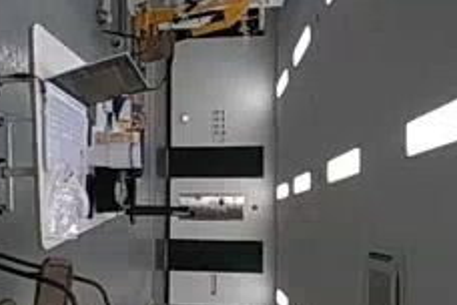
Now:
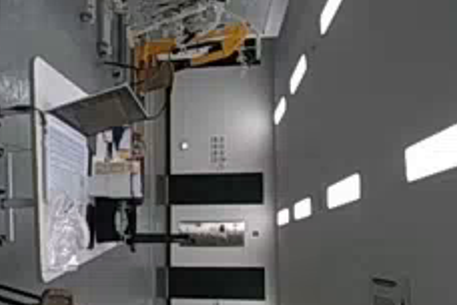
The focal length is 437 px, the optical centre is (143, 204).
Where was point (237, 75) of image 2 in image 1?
[239, 46]
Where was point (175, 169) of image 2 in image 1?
[175, 142]
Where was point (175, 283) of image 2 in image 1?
[174, 255]
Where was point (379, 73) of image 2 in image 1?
[384, 45]
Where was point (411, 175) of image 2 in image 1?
[411, 150]
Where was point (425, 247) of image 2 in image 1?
[422, 222]
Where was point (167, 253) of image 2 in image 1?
[166, 225]
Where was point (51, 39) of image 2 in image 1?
[49, 6]
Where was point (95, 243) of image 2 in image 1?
[94, 213]
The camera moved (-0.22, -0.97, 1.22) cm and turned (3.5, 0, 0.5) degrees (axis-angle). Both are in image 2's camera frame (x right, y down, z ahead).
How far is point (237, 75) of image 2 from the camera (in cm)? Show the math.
In image 1: (239, 46)
Lens distortion: small
Corrected for the turn = (239, 46) rotated by (-3.5, 0, -0.5) degrees = (236, 75)
Parallax in x = 236 - 237 = -1 px, too small to triangulate
Estimated depth ~ 984.6 cm
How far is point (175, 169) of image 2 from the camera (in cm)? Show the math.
In image 1: (175, 142)
Lens distortion: small
Corrected for the turn = (175, 142) rotated by (-3.5, 0, -0.5) degrees = (174, 169)
Parallax in x = 174 - 175 = -1 px, too small to triangulate
Estimated depth ~ 1009.6 cm
